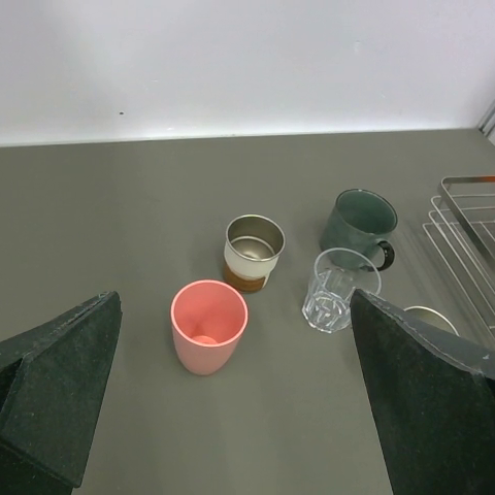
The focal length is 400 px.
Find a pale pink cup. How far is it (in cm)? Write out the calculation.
Position in the image: (209, 311)
Endpoints: (209, 279), (209, 373)
Apparent size = 373 - 279 = 94 px
True size ≈ 10.8 cm
Depth = focal length * true size / apparent size = 400 * 10.8 / 94 = 46.0 cm
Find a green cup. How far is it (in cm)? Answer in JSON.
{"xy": [367, 216], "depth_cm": 60.6}
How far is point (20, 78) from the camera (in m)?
0.641
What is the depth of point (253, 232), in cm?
55.4
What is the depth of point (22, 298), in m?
0.509
